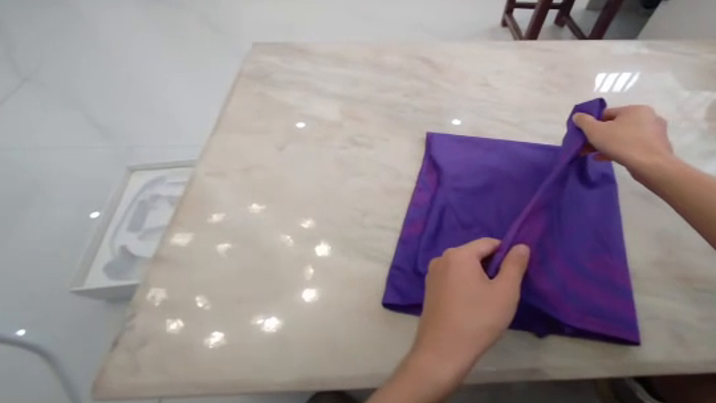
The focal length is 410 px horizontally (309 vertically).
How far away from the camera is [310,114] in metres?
0.654

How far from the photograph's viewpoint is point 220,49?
70.88 inches

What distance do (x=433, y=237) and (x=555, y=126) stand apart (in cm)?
30.8

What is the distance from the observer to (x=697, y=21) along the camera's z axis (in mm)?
898

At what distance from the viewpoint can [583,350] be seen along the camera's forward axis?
1.506 feet

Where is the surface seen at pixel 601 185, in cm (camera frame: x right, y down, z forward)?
(32.4, -2.6, 52.6)

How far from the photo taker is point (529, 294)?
412 millimetres

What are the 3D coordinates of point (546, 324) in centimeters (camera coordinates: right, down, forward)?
(18.3, 15.0, 43.4)

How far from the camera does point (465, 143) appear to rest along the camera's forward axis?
0.592 meters

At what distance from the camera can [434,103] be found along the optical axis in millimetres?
657

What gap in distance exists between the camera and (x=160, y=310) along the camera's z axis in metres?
0.526

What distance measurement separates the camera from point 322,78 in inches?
27.44

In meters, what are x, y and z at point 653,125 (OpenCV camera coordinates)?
(0.295, -0.096, 0.368)
